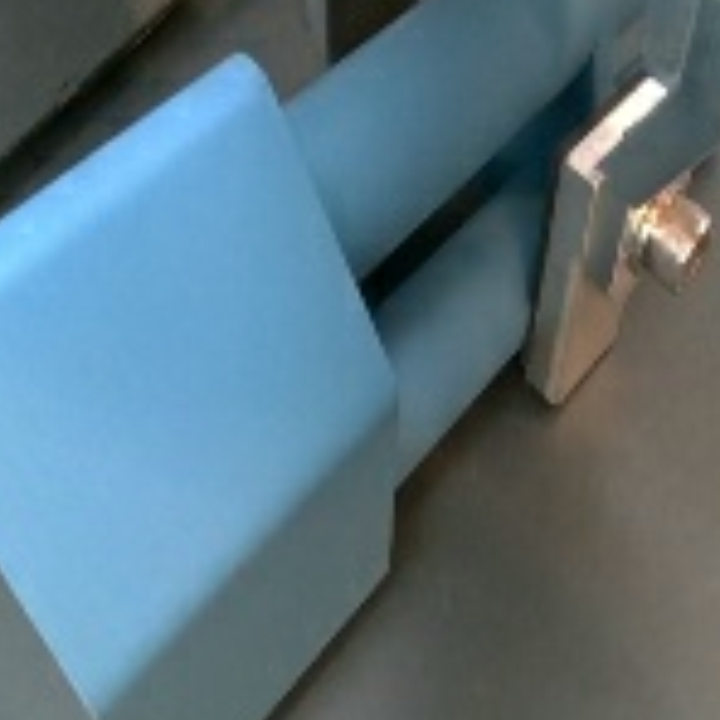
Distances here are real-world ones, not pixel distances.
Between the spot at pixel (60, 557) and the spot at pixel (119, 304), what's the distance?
21 mm
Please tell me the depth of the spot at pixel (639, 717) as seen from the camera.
Somewhere near 111 mm.
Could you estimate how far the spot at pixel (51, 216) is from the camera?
About 81 mm from the camera.
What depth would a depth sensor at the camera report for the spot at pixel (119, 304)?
Looks like 84 mm.
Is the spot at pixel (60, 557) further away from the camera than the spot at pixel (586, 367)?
Nope
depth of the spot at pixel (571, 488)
It's 130 mm away.
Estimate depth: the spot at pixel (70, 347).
It's roughly 81 mm from the lens.
